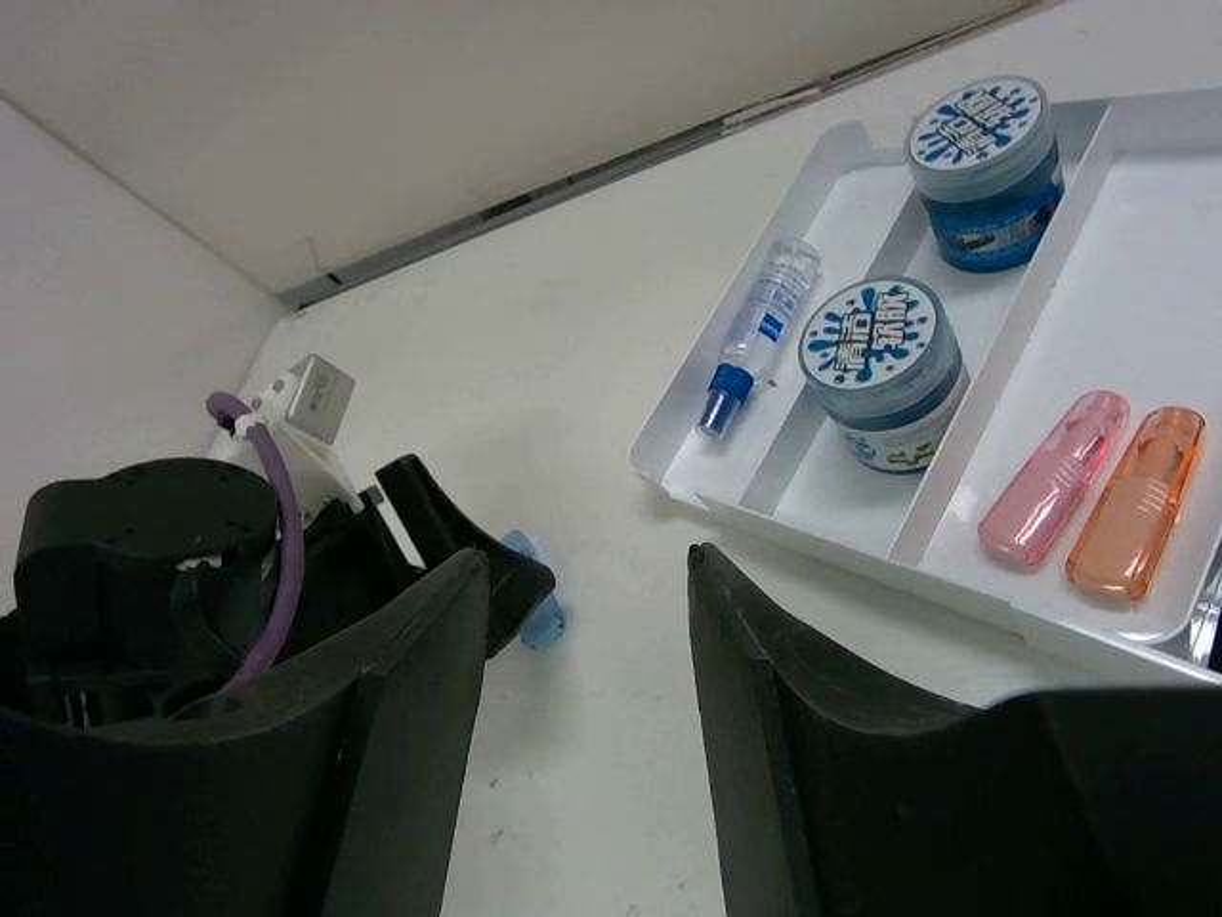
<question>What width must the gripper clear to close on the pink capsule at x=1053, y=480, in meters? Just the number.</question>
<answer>0.026</answer>
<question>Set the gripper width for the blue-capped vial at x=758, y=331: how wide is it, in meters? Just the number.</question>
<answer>0.031</answer>
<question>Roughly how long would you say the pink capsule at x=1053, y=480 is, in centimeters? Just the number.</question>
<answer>8.6</answer>
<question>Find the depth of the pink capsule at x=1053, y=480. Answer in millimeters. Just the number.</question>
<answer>307</answer>
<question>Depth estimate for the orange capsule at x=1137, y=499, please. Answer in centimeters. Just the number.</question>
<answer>28.5</answer>
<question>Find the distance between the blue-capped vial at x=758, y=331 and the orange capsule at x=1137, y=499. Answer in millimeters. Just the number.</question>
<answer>203</answer>
